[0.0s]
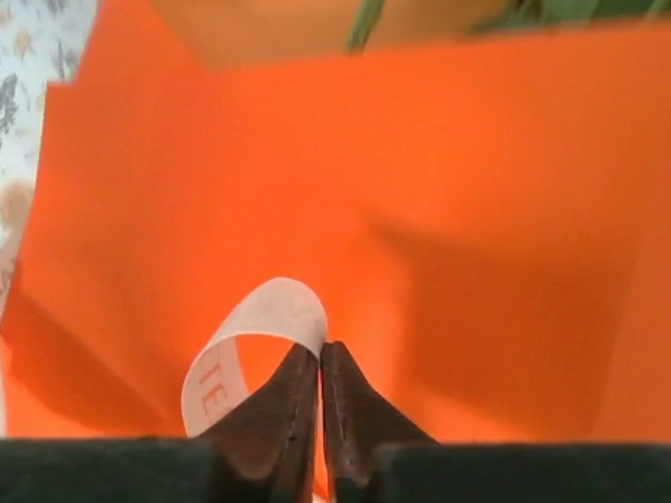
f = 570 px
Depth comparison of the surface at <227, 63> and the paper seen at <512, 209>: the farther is the surface at <227, 63>.
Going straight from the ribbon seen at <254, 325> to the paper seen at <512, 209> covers 0.075m.
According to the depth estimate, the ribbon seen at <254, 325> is 0.149m from the camera.
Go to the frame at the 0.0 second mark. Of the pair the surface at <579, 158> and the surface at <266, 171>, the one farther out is the surface at <266, 171>.
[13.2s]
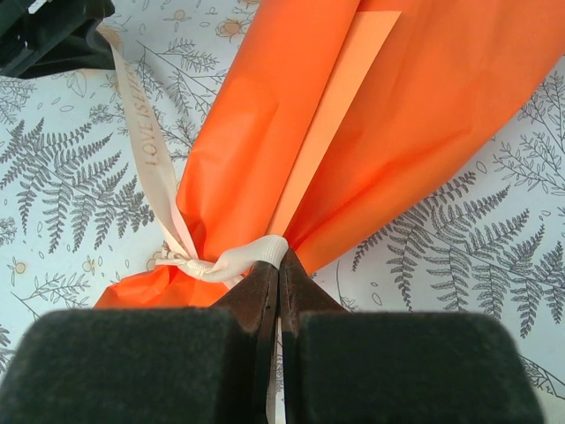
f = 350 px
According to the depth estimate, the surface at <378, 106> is 0.189m from the camera.
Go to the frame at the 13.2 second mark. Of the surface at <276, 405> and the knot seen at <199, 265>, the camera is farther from the knot seen at <199, 265>.
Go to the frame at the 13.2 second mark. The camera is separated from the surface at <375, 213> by 0.189m.
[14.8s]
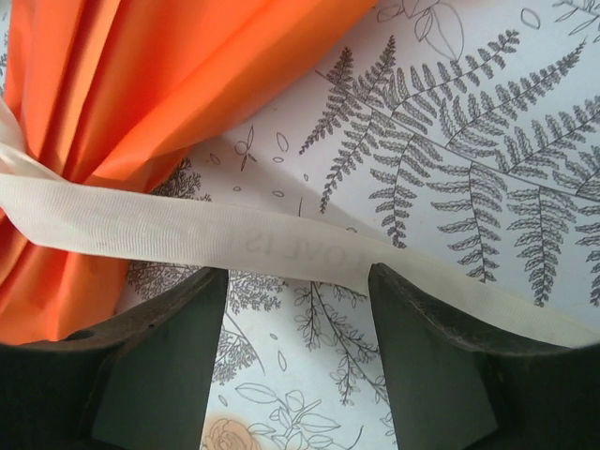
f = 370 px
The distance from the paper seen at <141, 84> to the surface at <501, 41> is 0.139m.
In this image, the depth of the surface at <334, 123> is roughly 0.160m.
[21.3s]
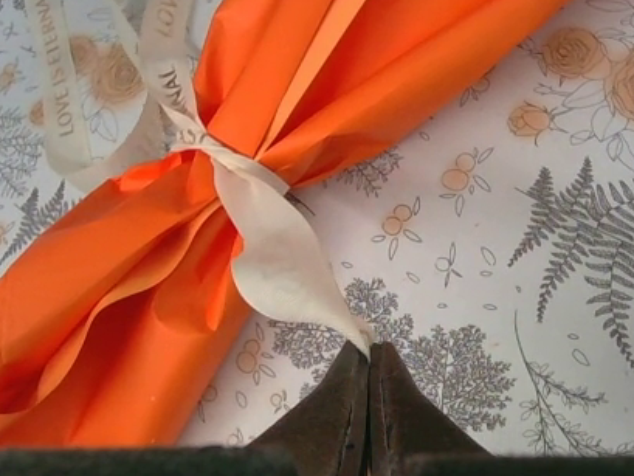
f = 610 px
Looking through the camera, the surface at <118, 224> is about 0.258m away.
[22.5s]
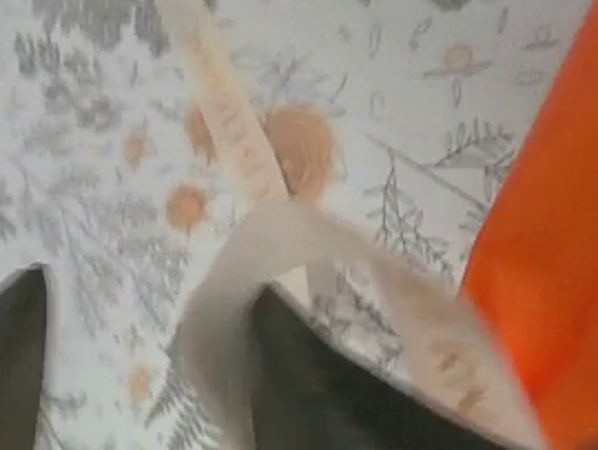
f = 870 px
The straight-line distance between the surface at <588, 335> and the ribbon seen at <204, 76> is 0.212m.
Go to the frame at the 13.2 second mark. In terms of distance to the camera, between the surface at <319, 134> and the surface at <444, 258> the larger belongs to the surface at <444, 258>.
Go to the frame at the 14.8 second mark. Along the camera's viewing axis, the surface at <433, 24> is 0.147m out.
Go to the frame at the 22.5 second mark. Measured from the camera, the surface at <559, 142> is 0.225m away.
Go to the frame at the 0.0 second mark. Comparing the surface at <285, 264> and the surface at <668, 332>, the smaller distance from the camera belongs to the surface at <668, 332>.
